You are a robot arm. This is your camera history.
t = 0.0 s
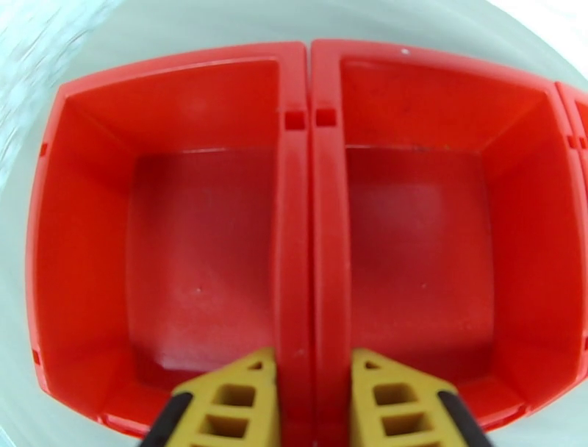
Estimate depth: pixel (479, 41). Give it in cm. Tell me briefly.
Measured from the camera, pixel (479, 41) is 19.4 cm away.

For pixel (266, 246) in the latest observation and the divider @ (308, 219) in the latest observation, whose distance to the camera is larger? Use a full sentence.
Of pixel (266, 246) in the latest observation and the divider @ (308, 219) in the latest observation, the more remote from the camera is pixel (266, 246) in the latest observation.

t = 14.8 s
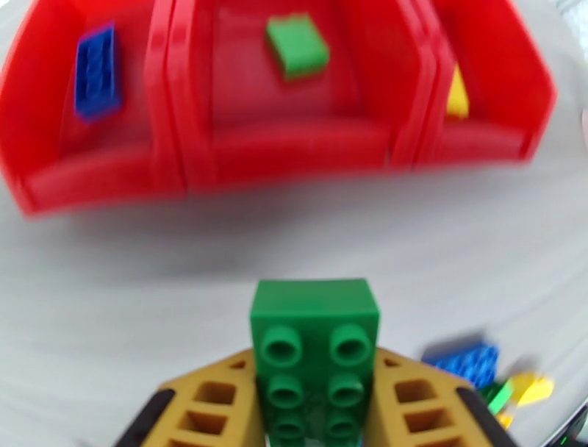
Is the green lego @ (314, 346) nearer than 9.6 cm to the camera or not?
yep

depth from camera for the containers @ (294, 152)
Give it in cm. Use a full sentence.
By my estimate, the containers @ (294, 152) are 14.5 cm from the camera.

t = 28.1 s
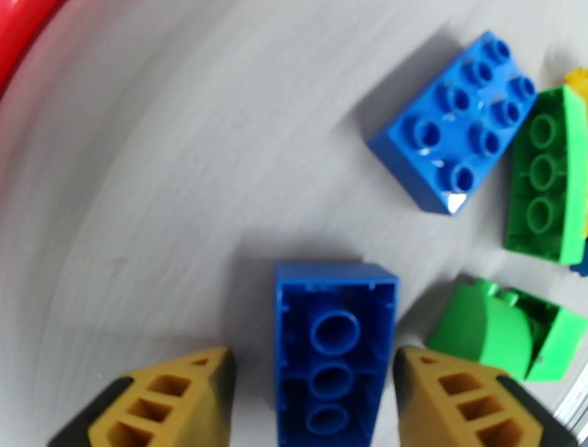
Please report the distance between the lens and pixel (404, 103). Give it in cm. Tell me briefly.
Pixel (404, 103) sits 9.4 cm from the camera.

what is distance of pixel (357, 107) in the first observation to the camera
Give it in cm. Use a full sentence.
The picture puts pixel (357, 107) in the first observation at a depth of 12.5 cm.

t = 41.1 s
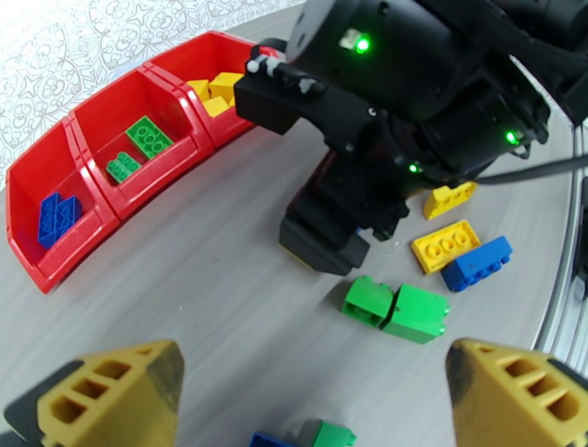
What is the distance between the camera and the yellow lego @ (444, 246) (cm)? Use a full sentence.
The picture puts the yellow lego @ (444, 246) at a depth of 25.5 cm.

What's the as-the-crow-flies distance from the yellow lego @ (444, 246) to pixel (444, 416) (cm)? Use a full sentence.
The distance separating the yellow lego @ (444, 246) and pixel (444, 416) is roughly 15.0 cm.

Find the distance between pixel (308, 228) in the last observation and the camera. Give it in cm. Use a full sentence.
The range from the camera to pixel (308, 228) in the last observation is 20.2 cm.

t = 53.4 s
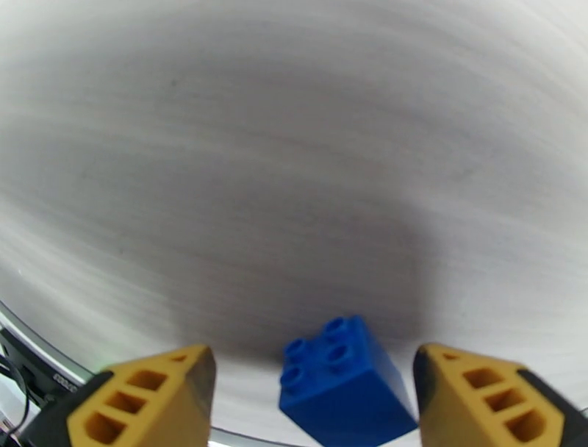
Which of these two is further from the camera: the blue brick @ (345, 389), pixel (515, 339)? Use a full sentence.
Of the blue brick @ (345, 389) and pixel (515, 339), the camera is farther from pixel (515, 339).

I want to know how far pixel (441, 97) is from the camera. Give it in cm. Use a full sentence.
The estimated depth of pixel (441, 97) from the camera is 9.0 cm.

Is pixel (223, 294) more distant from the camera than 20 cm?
nope

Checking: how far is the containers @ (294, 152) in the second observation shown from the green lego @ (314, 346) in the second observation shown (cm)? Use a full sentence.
The green lego @ (314, 346) in the second observation shown lies at a distance from the containers @ (294, 152) in the second observation shown of about 9.9 cm.

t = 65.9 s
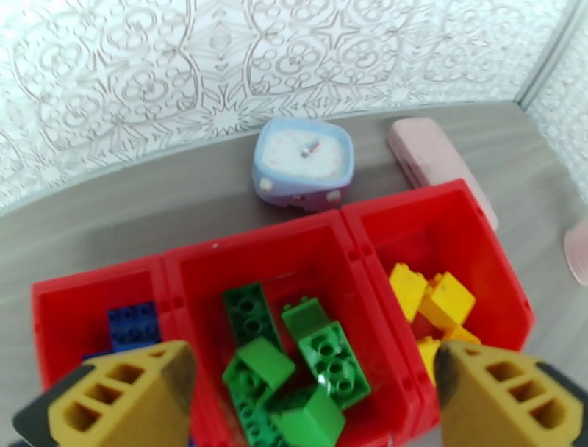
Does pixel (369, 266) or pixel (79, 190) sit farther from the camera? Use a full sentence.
Between pixel (369, 266) and pixel (79, 190), the greater distance from the camera belongs to pixel (79, 190).

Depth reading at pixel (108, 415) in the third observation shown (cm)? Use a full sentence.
Measured from the camera, pixel (108, 415) in the third observation shown is 4.2 cm away.

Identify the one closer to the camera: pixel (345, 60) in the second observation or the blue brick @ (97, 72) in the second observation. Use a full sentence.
Of pixel (345, 60) in the second observation and the blue brick @ (97, 72) in the second observation, the lower depth value goes to the blue brick @ (97, 72) in the second observation.

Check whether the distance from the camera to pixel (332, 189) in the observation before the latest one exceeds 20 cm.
nope

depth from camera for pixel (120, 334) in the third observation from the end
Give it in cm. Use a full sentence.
Pixel (120, 334) in the third observation from the end sits 21.3 cm from the camera.

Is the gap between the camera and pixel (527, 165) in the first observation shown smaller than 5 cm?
nope

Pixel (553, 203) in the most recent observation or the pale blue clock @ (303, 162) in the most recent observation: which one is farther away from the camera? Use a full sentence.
Of pixel (553, 203) in the most recent observation and the pale blue clock @ (303, 162) in the most recent observation, the more distant from the viewpoint is pixel (553, 203) in the most recent observation.

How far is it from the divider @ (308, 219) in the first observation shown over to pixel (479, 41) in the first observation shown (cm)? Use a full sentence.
The segment joining the divider @ (308, 219) in the first observation shown and pixel (479, 41) in the first observation shown has a length of 23.2 cm.

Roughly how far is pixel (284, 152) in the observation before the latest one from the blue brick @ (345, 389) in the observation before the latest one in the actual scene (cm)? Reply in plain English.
Straight-line distance, pixel (284, 152) in the observation before the latest one to the blue brick @ (345, 389) in the observation before the latest one: 7.2 cm.

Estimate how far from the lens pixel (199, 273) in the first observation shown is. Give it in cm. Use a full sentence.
Pixel (199, 273) in the first observation shown lies at roughly 15.2 cm from the camera.

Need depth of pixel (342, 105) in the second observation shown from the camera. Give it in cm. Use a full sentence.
The range from the camera to pixel (342, 105) in the second observation shown is 19.3 cm.

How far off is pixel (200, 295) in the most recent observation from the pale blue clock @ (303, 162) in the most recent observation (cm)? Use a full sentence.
From the pale blue clock @ (303, 162) in the most recent observation to pixel (200, 295) in the most recent observation it is 14.7 cm.

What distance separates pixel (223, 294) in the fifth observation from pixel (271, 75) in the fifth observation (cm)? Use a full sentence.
The distance from pixel (223, 294) in the fifth observation to pixel (271, 75) in the fifth observation is 7.5 cm.

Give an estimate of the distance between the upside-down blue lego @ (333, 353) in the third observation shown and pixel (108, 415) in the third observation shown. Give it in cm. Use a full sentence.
The Euclidean distance from the upside-down blue lego @ (333, 353) in the third observation shown to pixel (108, 415) in the third observation shown measures 6.1 cm.

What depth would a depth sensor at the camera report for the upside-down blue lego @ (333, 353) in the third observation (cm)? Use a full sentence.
From where the picture was taken, the upside-down blue lego @ (333, 353) in the third observation is about 7.7 cm away.

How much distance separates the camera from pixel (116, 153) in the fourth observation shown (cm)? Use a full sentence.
Pixel (116, 153) in the fourth observation shown is at a depth of 33.4 cm.

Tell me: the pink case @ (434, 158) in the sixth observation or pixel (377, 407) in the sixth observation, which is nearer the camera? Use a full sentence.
Of pixel (377, 407) in the sixth observation and the pink case @ (434, 158) in the sixth observation, the one nearer the lens is pixel (377, 407) in the sixth observation.

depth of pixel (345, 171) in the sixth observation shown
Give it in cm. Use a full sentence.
The depth at pixel (345, 171) in the sixth observation shown is 27.3 cm.

